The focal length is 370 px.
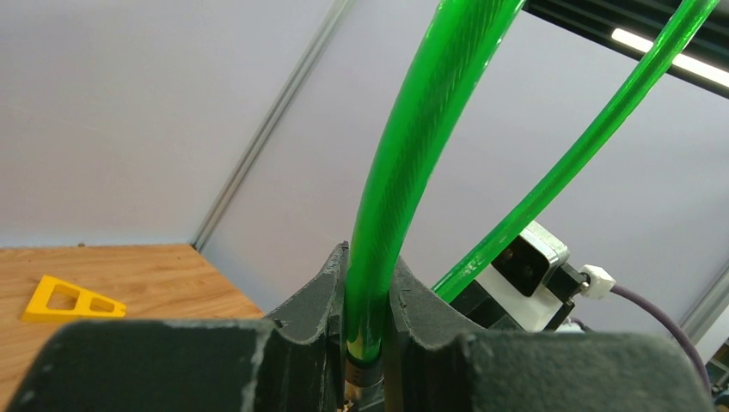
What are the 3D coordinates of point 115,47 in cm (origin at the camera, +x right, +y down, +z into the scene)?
(-41.9, -26.6, 60.3)

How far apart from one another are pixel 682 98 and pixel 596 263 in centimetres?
35.7

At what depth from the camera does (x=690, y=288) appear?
684 mm

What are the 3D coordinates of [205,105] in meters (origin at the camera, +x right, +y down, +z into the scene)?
(-0.364, -0.229, 0.810)

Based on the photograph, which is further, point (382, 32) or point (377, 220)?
point (382, 32)

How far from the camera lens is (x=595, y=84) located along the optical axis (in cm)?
76.2

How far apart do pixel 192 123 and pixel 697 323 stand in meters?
1.074

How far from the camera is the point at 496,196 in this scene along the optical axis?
0.810m

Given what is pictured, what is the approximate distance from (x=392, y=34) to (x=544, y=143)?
0.451 m

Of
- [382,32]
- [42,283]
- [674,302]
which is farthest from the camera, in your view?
[382,32]

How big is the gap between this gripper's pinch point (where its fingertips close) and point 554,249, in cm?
15.6

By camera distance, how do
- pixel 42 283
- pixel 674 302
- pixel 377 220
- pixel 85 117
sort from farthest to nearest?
pixel 674 302
pixel 85 117
pixel 42 283
pixel 377 220

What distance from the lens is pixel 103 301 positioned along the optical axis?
60.9 centimetres

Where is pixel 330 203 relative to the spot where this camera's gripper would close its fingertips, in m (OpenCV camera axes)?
(-0.101, -0.032, 0.786)

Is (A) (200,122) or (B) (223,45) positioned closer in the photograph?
(B) (223,45)

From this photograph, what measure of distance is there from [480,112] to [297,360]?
0.861 meters

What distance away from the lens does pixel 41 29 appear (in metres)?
0.515

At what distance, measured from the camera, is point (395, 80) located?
0.907 m

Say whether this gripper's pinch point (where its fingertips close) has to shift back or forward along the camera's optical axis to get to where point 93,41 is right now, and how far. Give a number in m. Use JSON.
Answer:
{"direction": "forward", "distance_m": 0.424}

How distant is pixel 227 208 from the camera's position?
1027 millimetres

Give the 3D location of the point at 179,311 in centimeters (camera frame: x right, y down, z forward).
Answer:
(-37.6, 19.9, 72.4)

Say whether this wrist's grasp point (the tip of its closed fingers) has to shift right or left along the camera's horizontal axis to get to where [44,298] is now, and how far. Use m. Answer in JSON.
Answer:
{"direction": "left", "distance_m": 0.485}

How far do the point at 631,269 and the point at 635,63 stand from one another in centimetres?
41.5

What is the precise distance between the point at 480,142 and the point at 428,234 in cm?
23.8

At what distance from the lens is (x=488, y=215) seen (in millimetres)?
812

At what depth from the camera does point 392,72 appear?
2.988 feet

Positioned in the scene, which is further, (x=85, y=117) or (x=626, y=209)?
(x=626, y=209)
